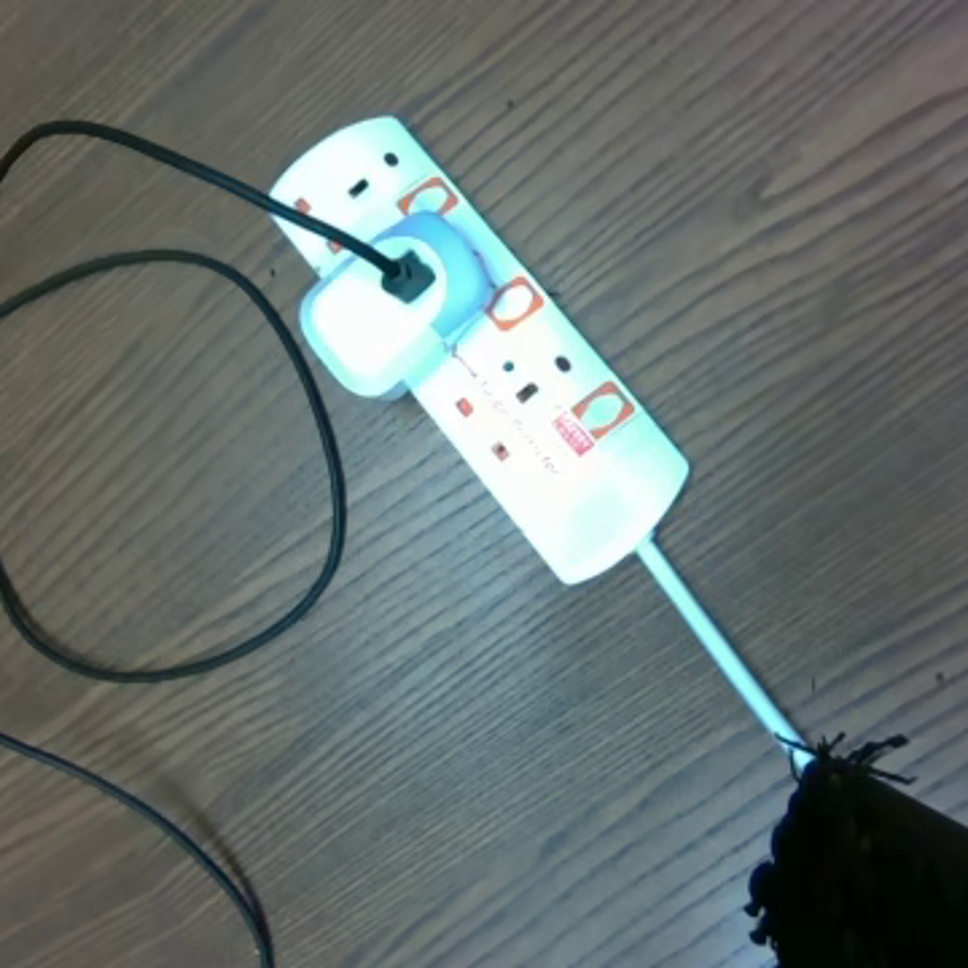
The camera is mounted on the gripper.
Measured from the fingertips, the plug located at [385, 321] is 240 millimetres away.
